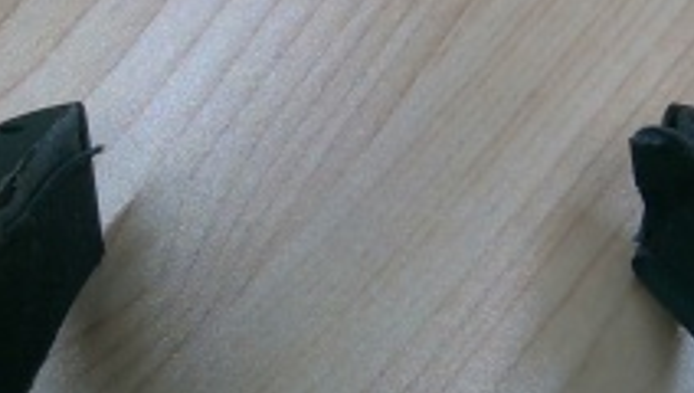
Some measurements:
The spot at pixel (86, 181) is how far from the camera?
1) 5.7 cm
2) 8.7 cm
2

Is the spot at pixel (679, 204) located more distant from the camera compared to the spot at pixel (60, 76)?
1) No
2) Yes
1

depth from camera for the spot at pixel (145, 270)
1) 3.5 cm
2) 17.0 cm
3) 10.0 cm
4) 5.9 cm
3

